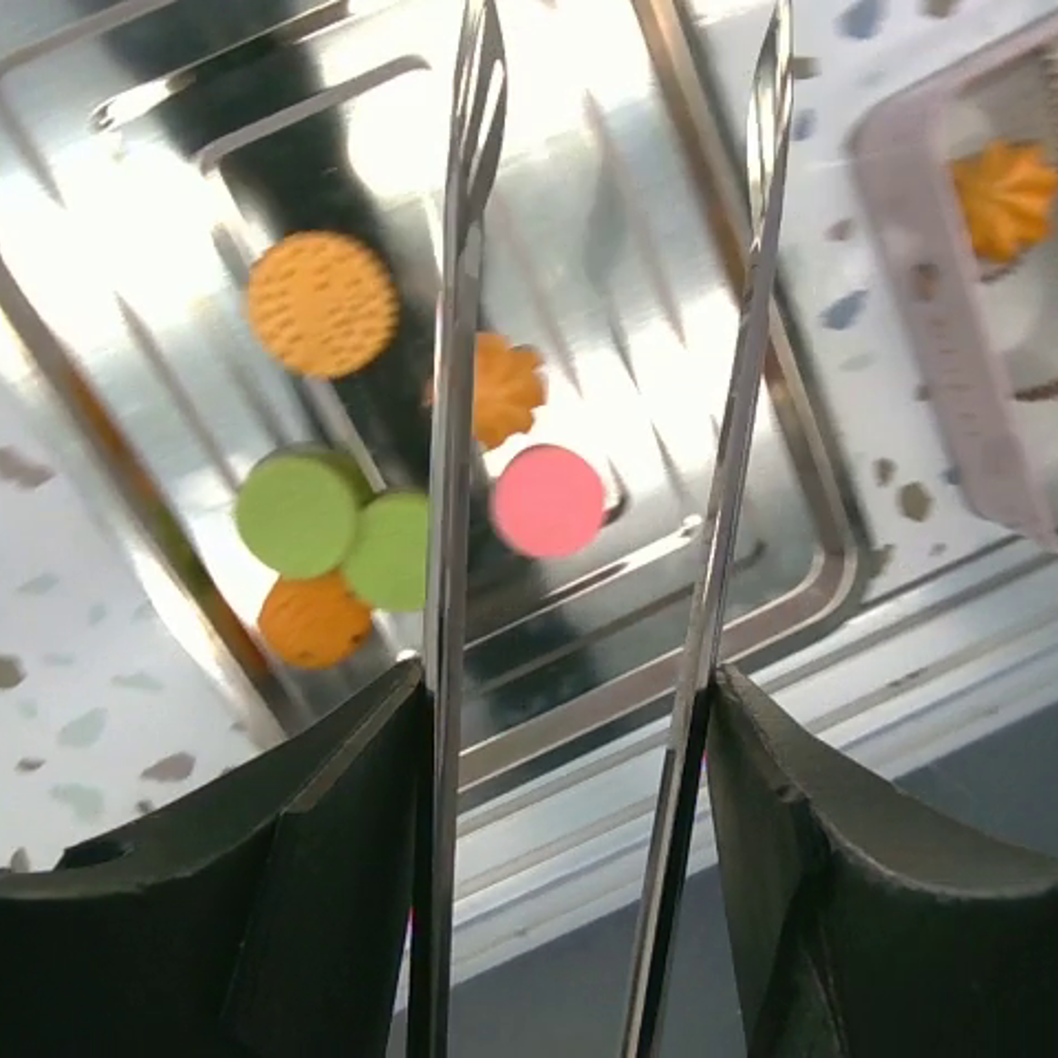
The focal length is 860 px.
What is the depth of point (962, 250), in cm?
28.5
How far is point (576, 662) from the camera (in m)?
0.359
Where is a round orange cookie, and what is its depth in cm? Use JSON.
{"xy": [316, 622], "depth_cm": 32.4}
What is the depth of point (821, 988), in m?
0.071
